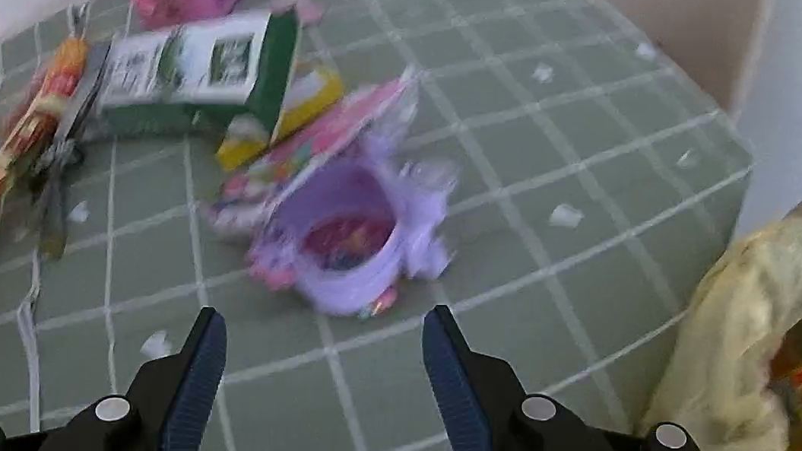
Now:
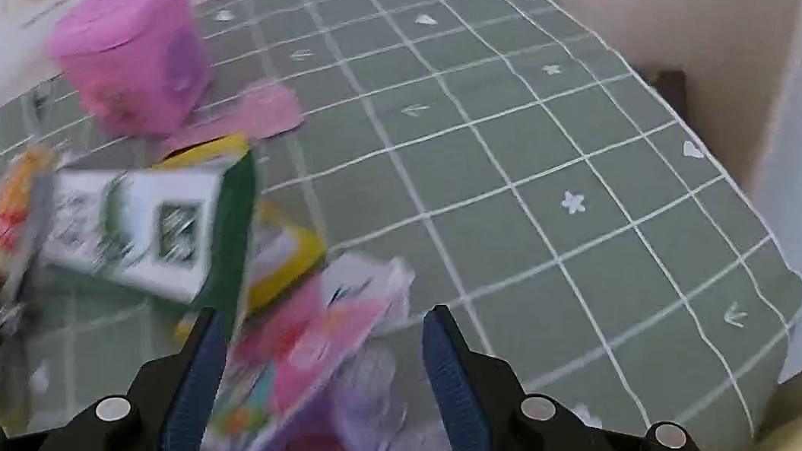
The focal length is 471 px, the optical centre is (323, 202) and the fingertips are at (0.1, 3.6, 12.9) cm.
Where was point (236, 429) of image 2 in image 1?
[282, 173]
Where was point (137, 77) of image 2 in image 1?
out of view
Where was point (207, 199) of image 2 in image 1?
[258, 33]
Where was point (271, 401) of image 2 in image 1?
[312, 151]
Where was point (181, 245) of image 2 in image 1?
[235, 67]
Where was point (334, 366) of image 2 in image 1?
[363, 122]
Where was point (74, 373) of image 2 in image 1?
[115, 201]
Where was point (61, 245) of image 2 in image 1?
[116, 95]
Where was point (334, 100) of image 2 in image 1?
[349, 3]
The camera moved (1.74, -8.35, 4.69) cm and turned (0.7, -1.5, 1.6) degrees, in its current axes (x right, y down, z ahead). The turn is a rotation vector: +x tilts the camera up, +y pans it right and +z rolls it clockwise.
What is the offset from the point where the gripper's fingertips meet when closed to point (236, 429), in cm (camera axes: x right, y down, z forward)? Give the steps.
In image 1: (282, 173)
Lens distortion: too large to triangulate
Depth by eye ≈ 14.1 cm
Right of the camera ≈ -2.9 cm
Down from the camera ≈ 7.5 cm
Offset = (right, down, depth) - fingertips = (-2.9, 7.5, 14.1) - (0.1, 3.6, 12.9) = (-3.0, 3.9, 1.2) cm
Between the fingers? no
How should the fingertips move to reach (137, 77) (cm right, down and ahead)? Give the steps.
In image 1: out of view, so can't triangulate
Depth by eye ≈ 25.6 cm
Right of the camera ≈ -10.9 cm
Down from the camera ≈ -7.4 cm
Offset = (right, down, depth) - fingertips = (-10.9, -7.4, 25.6) - (0.1, 3.6, 12.9) = (-11.0, -11.0, 12.7) cm
Between the fingers? no
